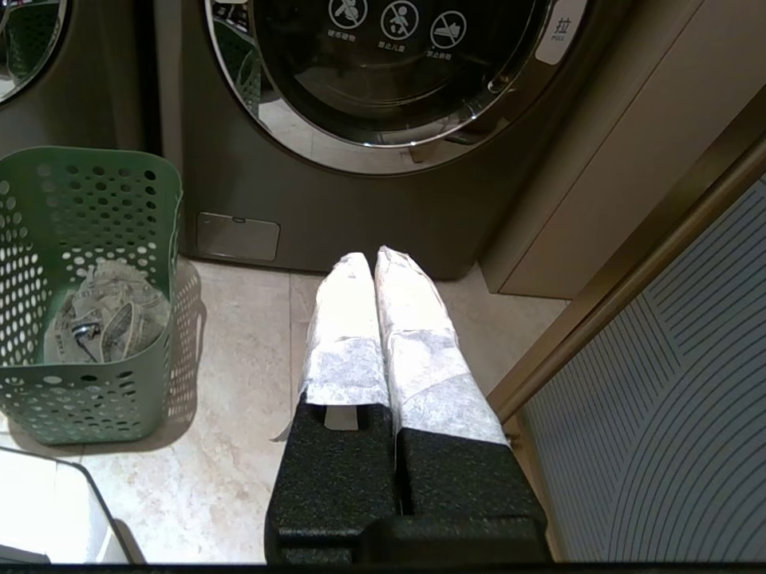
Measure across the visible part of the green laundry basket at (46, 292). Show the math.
Physical span ≈ 44.2 cm
Opposite edges: (38, 440), (54, 147)
Span in the image = √((54 − 38)² + (440 − 147)²) = 293 px
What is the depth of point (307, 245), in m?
1.052
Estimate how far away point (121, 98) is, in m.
0.823
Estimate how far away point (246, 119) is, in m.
0.824
